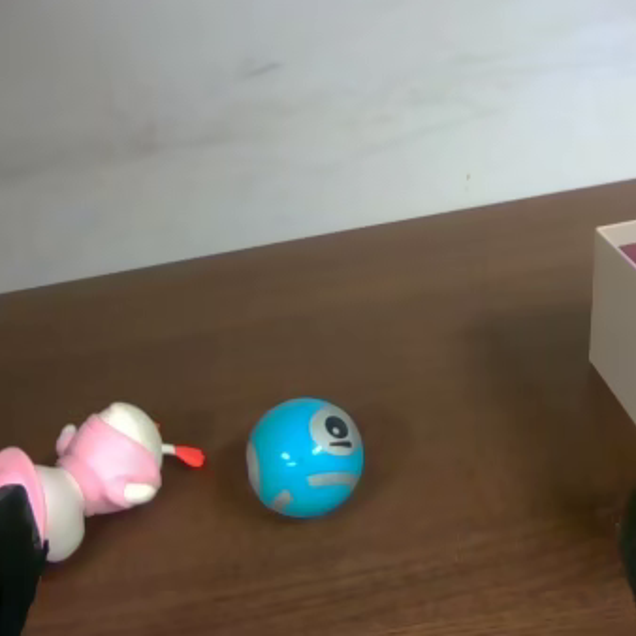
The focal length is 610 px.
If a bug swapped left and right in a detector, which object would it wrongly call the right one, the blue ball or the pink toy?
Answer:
the pink toy
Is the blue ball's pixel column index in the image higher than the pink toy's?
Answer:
yes
